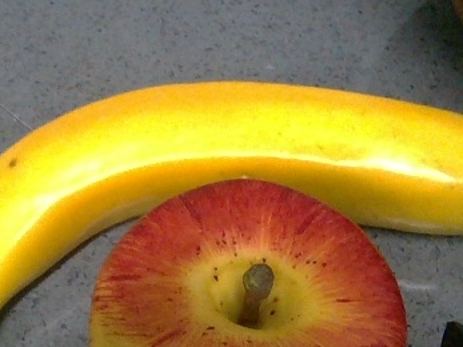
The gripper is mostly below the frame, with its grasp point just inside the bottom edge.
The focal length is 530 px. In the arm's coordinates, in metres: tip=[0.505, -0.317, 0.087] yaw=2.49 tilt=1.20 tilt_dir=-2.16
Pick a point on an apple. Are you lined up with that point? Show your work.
Apple: pixel (247, 322)
Spot straight below the gripper: (206, 332)
Error right in the image: about 0.008 m
Error up in the image: about 0.006 m
Image right, in the arm's axes = (cos(yaw), sin(yaw)) = (cos(2.49), sin(2.49)) = (-0.795, 0.606)
Image up, in the arm's axes = (-sin(yaw), cos(yaw)) = (-0.606, -0.795)
Move = error right * image right + error up * image up = 0.008 * (-0.795, 0.606) + 0.006 * (-0.606, -0.795) = (-0.010, 0.000) m
Goal = tip + move = (0.505, -0.317) + (-0.010, 0.000) = (0.495, -0.317) m
Length of the move = sqrt((-0.010)^2 + 0.000^2) = 0.010 m
Lined up (within 0.02 m)? 0.010 < 0.02, so yes
